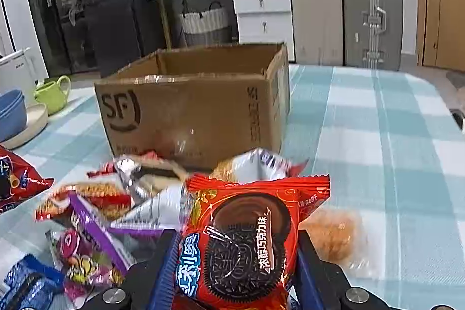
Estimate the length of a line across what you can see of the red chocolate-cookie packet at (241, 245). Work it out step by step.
Real size ≈ 4.2 cm
Endpoints: (182, 239), (296, 252)
Size in pixels = √((296 - 182)² + (252 - 239)²) = 115 px
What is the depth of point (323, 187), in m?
0.129
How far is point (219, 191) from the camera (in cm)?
12.5
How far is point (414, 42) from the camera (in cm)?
212.7
